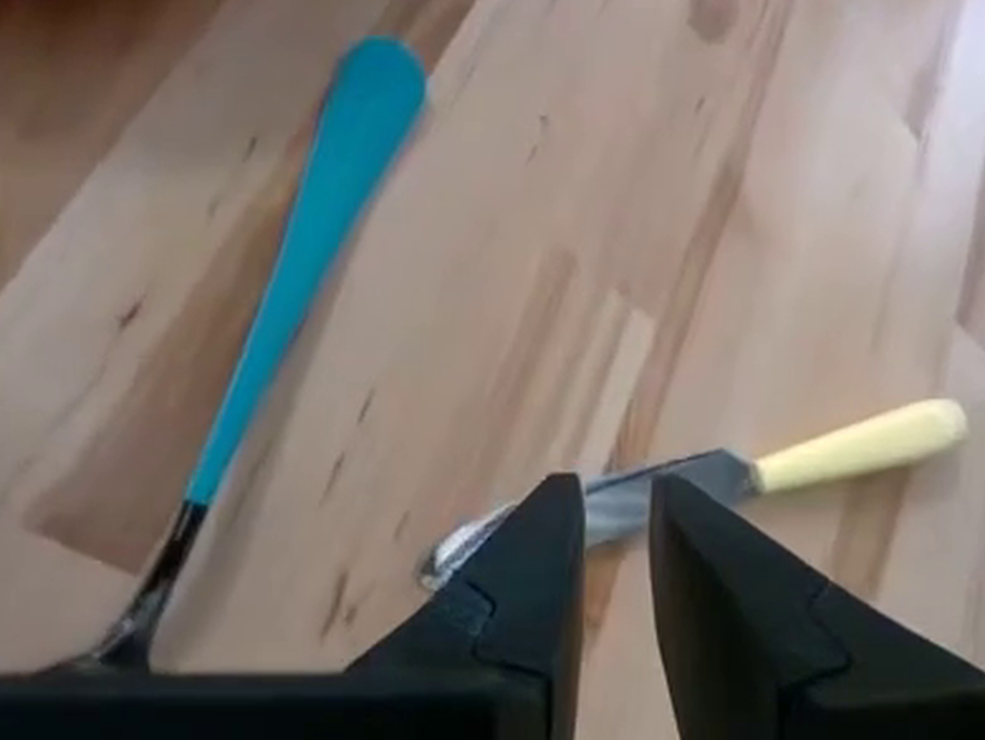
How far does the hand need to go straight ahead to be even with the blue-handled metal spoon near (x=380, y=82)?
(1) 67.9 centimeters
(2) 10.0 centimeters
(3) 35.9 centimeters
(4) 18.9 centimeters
(2)
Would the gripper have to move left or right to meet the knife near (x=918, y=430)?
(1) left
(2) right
(2)
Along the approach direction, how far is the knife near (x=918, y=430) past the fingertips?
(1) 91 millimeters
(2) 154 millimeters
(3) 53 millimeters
(2)
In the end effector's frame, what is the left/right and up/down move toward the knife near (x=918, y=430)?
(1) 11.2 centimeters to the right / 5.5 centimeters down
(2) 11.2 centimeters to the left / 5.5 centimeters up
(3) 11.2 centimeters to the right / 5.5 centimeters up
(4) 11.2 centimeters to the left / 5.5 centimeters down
(1)
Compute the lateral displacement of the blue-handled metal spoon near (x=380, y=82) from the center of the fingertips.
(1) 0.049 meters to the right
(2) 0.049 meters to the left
(2)
